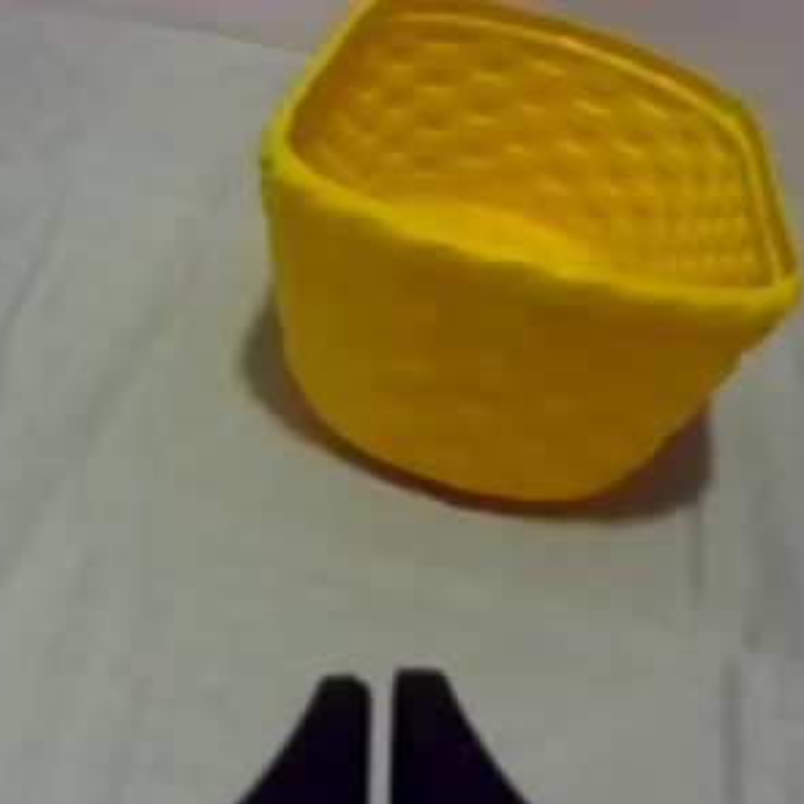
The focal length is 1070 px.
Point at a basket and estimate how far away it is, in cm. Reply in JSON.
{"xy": [472, 306], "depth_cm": 30.5}
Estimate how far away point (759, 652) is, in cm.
35.7
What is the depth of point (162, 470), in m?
0.355
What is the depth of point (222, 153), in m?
0.500
